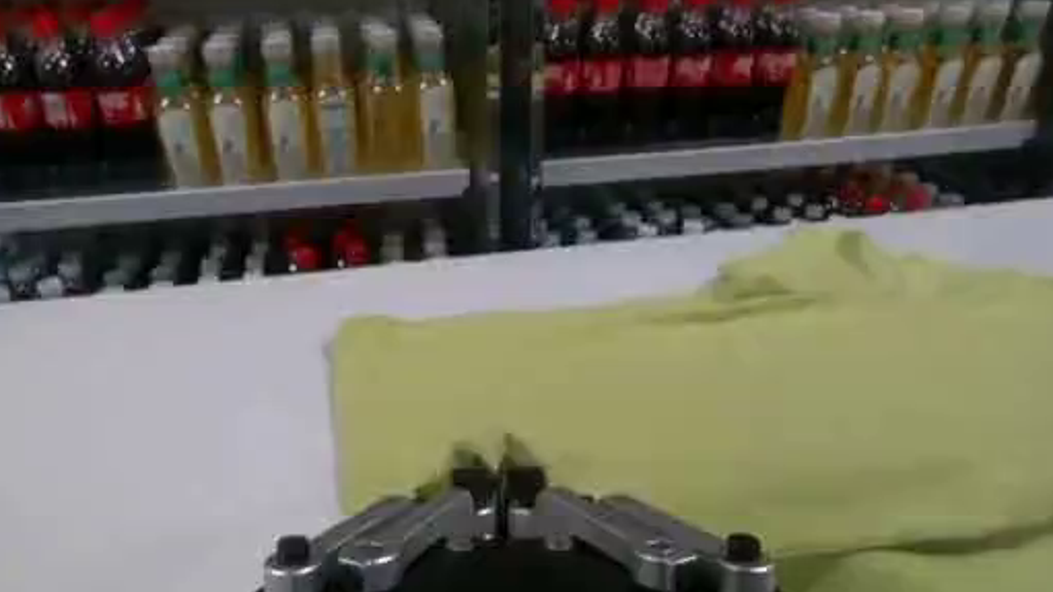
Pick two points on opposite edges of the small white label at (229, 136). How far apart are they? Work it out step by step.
Actual size ≈ 10.6 cm
Edge pixels: (227, 105), (232, 181)
Size in the image = √((232 − 227)² + (181 − 105)²) = 76 px
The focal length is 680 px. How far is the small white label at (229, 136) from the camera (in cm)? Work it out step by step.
Depth = focal length × actual size / size in the image = 680 × 10.6 / 76 = 94.8 cm
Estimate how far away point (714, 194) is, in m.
1.33
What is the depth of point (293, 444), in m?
0.33
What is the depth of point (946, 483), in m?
0.30
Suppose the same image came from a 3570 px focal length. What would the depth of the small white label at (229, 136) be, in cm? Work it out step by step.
Depth = focal length × actual size / size in the image = 3570 × 10.6 / 76 = 497.9 cm
